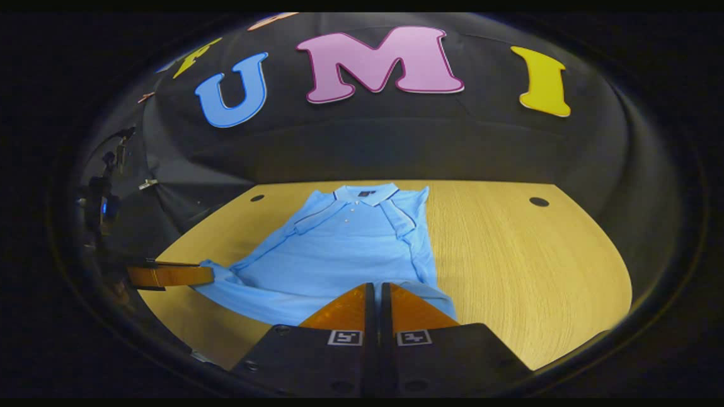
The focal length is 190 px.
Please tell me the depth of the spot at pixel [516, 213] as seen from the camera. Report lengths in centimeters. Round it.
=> 34 cm
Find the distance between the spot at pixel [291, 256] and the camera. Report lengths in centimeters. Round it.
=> 33 cm
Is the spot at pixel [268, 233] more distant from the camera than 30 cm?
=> yep
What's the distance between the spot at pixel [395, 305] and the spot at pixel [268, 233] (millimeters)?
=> 393 mm
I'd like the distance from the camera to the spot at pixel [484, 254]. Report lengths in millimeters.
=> 260 mm
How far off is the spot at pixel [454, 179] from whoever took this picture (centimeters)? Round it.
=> 55 cm
